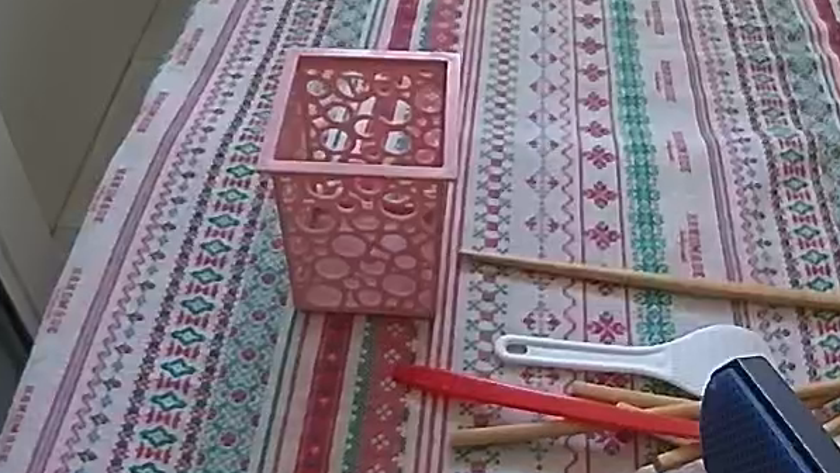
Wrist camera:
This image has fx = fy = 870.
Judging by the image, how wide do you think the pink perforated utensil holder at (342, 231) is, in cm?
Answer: 7.2
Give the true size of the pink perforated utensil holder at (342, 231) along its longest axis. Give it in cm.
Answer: 11.9
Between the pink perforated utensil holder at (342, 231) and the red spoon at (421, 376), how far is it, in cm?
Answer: 7.6
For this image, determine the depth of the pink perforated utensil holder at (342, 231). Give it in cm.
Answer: 36.4
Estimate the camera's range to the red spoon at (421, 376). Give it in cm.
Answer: 37.3
